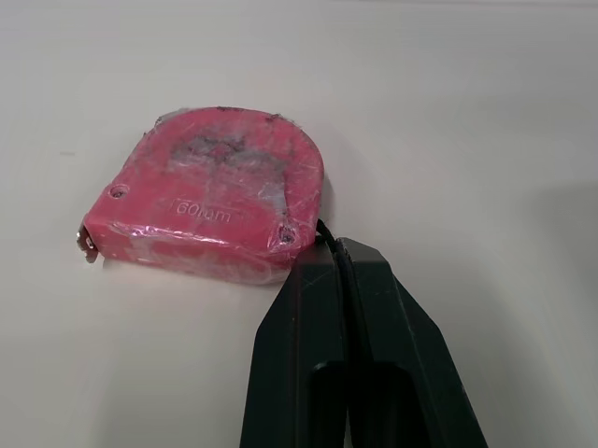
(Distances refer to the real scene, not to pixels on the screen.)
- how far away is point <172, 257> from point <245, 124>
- around 4.6cm
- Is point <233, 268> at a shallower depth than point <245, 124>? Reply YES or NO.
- YES
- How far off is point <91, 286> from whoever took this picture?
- around 9.3cm
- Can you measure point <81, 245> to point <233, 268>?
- around 3.9cm
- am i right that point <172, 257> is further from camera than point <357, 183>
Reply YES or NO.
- NO
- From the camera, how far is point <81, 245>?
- around 9.2cm
